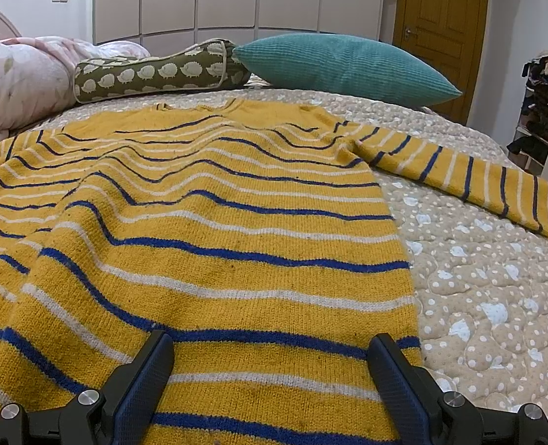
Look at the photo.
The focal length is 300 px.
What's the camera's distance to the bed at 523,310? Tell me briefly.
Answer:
I'd estimate 12.6 centimeters.
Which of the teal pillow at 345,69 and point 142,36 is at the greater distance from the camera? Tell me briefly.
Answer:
Farther: point 142,36
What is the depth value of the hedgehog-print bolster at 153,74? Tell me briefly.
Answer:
Its depth is about 55.0 centimeters.
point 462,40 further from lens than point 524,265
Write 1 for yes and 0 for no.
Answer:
1
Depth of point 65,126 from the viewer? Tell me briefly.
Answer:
Approximately 38.4 centimeters.
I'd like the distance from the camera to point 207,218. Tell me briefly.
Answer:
Around 16.0 centimeters.
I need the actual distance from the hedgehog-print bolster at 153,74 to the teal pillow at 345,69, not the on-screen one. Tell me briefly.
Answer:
They're about 38.7 centimeters apart.
